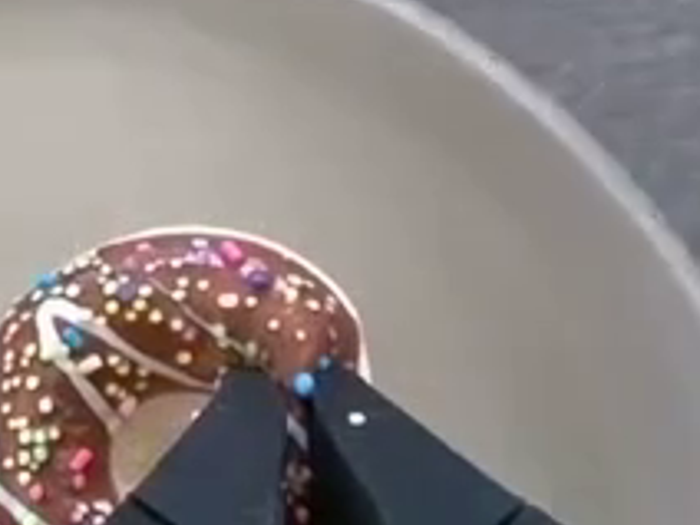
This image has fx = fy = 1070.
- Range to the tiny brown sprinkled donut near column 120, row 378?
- 11.0 cm
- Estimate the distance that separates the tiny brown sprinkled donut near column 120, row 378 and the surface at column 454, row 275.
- 5.3 cm
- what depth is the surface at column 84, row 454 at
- 10.9 cm
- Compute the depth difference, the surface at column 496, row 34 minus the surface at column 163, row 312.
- 4.7 cm
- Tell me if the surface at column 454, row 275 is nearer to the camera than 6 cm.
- No
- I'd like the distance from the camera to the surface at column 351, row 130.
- 14.7 cm
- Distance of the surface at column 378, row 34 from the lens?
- 13.8 cm
